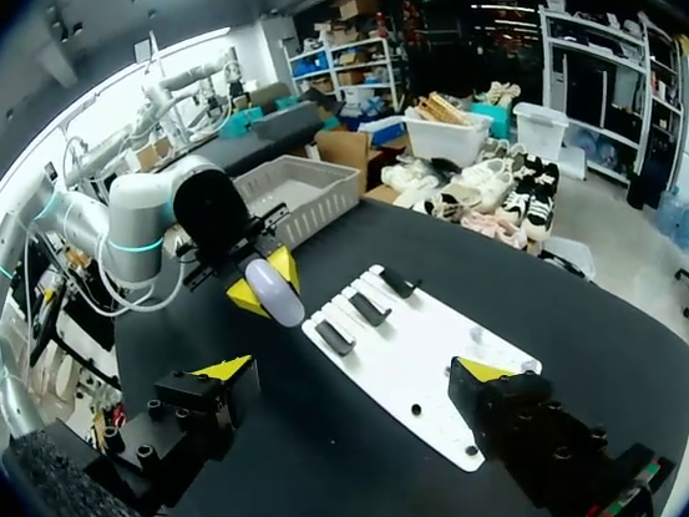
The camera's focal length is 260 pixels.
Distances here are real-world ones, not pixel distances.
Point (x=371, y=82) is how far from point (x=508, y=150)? 2.959 meters
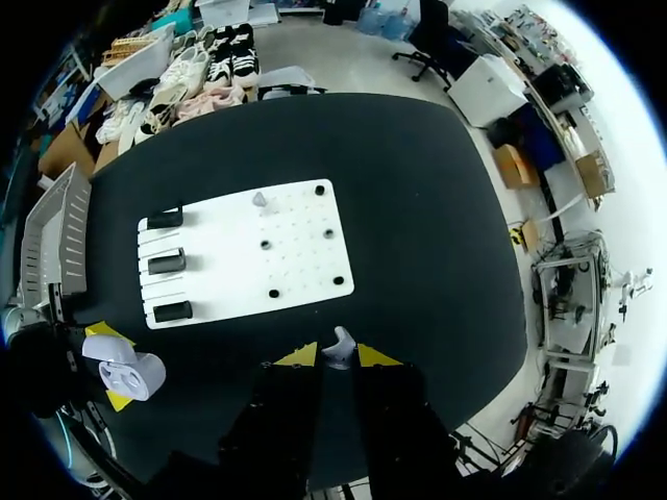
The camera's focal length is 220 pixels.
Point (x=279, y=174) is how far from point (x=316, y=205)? 0.072 meters
